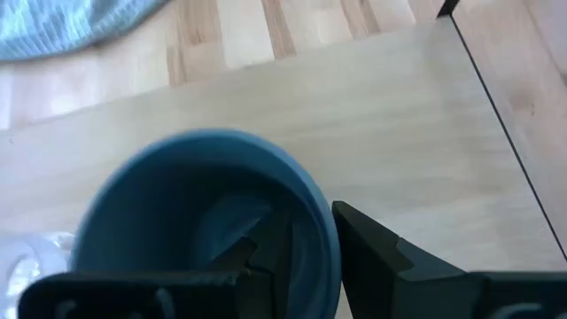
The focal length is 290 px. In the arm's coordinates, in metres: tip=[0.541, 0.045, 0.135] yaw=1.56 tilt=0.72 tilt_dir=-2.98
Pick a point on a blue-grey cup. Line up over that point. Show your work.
Blue-grey cup: at (204, 221)
Spot straight below the gripper: (312, 212)
Offset right in the picture: about -0.053 m
Offset up in the picture: about 0.001 m
Picture right, in the arm's axes = (cos(yaw), sin(yaw)) = (cos(1.56), sin(1.56)) = (0.011, 1.000)
Picture up, in the arm's axes = (-sin(yaw), cos(yaw)) = (-1.000, 0.011)
Move = offset right * picture right + offset up * picture up = -0.053 * (0.011, 1.000) + 0.001 * (-1.000, 0.011) = (-0.002, -0.053) m
New position = tip + move = (0.541, 0.045) + (-0.002, -0.053) = (0.539, -0.008) m
Distance to move = sqrt((-0.002)^2 + (-0.053)^2) = 0.053 m
Lined up already (within 0.02 m)? 0.053 >= 0.02, so no
